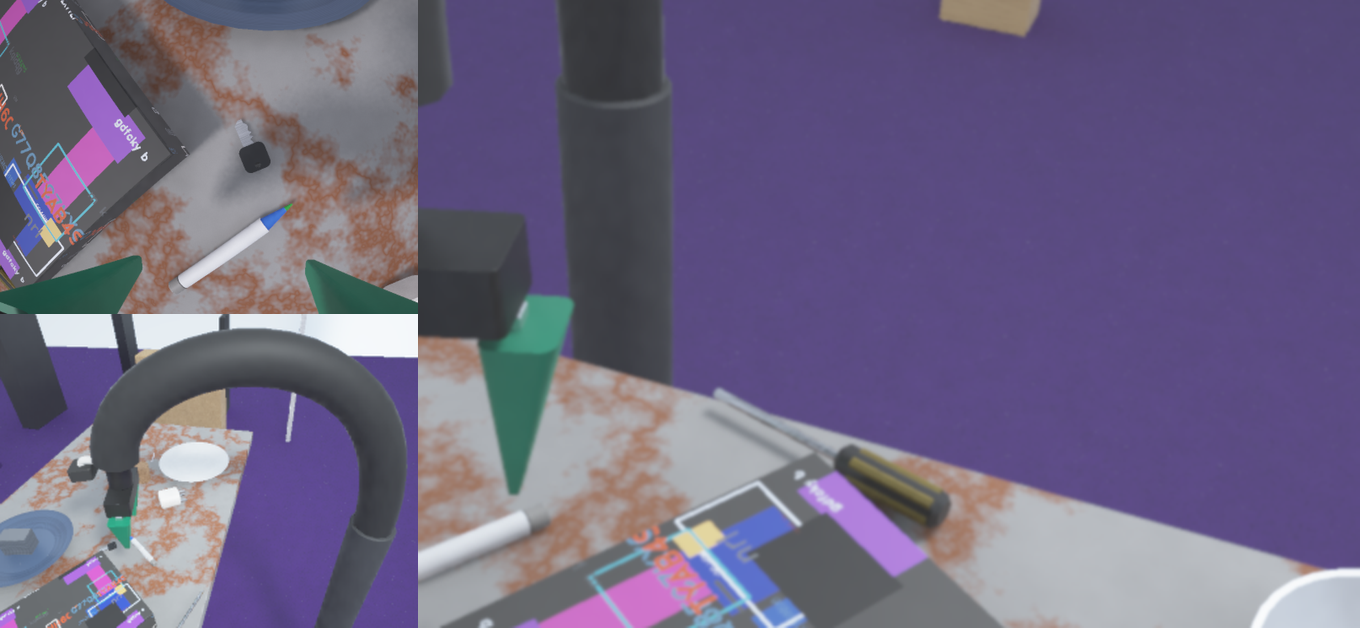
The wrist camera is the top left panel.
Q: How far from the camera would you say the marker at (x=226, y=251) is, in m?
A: It's roughly 0.181 m from the lens.
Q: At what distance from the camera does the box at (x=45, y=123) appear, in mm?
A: 164 mm or so.
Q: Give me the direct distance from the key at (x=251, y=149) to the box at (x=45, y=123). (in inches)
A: Looks like 5.5 in.
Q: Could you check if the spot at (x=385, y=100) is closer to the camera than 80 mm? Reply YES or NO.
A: NO
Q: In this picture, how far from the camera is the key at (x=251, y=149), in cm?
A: Maybe 18.5 cm.
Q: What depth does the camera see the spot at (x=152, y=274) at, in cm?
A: 20.1 cm.
